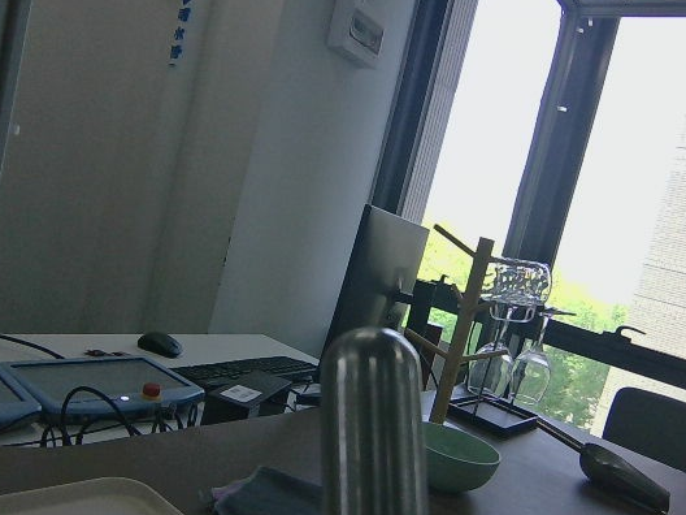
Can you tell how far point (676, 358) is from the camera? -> approx. 246.2 cm
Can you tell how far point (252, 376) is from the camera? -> approx. 119.3 cm
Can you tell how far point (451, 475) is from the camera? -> approx. 74.7 cm
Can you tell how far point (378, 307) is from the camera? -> approx. 118.6 cm
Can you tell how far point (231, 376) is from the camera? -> approx. 128.8 cm
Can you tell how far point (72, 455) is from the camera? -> approx. 61.0 cm
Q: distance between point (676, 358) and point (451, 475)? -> approx. 210.9 cm
